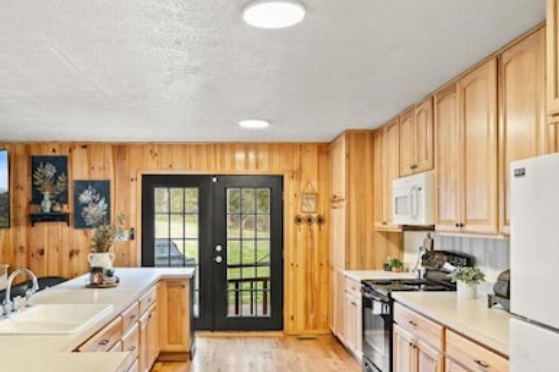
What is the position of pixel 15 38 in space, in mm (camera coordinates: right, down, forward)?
(-1294, -722, 2402)

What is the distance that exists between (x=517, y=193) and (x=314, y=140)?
4.07m

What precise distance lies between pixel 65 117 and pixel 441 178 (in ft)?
10.3

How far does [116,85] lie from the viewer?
10.9 feet

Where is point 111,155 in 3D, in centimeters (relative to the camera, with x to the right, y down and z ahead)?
(-201, -37, 588)

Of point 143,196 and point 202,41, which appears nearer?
point 202,41

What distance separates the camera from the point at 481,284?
3.60 metres

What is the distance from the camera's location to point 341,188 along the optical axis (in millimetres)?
5414

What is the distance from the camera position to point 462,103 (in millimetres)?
3276

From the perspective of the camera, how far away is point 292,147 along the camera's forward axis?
6.07 metres

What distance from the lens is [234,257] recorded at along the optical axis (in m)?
5.95

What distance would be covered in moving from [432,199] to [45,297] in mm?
2742

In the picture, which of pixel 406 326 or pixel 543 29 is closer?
pixel 543 29

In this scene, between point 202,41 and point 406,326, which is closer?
point 202,41

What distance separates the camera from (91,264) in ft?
12.5

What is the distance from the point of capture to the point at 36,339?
207cm

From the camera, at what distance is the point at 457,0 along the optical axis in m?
2.13

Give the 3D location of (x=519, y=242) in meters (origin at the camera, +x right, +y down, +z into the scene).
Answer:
(0.85, 0.21, 1.84)

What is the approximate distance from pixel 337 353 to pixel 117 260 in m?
2.76

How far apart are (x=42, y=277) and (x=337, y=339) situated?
350cm

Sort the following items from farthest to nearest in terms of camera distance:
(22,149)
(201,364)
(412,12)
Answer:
(22,149) → (201,364) → (412,12)

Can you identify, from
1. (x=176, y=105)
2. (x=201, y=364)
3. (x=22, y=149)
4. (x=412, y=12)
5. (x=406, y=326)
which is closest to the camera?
(x=412, y=12)

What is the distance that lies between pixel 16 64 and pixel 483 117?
269 centimetres
